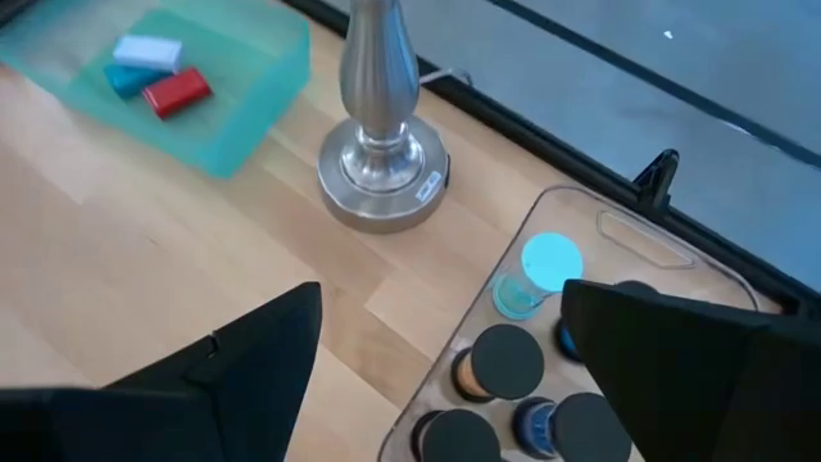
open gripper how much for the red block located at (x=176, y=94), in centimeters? 3.7 cm
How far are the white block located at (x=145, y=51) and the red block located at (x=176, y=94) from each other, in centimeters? 5.9 cm
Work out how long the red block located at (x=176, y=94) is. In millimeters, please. 63 mm
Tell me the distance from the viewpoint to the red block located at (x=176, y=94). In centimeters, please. 44.6 cm
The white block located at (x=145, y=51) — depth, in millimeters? 448 mm
